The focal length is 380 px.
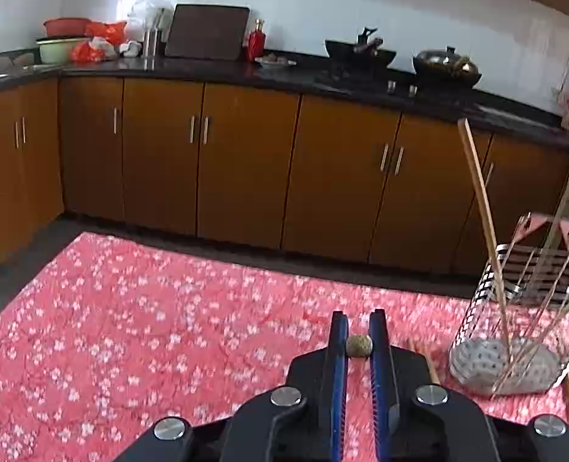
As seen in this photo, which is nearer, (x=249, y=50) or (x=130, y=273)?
(x=130, y=273)

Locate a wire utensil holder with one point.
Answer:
[536,320]

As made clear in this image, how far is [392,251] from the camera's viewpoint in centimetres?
155.4

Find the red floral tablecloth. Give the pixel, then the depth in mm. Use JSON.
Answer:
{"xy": [129, 369], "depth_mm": 304}

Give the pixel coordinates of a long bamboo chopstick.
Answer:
[360, 347]

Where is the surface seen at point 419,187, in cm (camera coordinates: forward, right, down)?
(140.0, 52.2, -17.3)

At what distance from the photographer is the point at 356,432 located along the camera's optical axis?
0.270m

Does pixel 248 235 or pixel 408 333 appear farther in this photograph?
pixel 248 235

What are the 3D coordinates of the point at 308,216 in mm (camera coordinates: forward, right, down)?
(1529, 97, -58)

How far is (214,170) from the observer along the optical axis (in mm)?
1487

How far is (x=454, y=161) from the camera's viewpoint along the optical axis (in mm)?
1330

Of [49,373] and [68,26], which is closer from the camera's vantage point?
[49,373]

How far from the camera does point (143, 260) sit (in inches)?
17.73

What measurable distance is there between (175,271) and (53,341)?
0.176m

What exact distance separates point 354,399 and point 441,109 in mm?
1251

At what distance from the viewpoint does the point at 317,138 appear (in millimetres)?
1373

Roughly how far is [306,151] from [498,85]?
114.0cm

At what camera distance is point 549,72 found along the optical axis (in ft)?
5.074

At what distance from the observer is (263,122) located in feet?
4.505

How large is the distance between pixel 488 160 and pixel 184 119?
1205mm
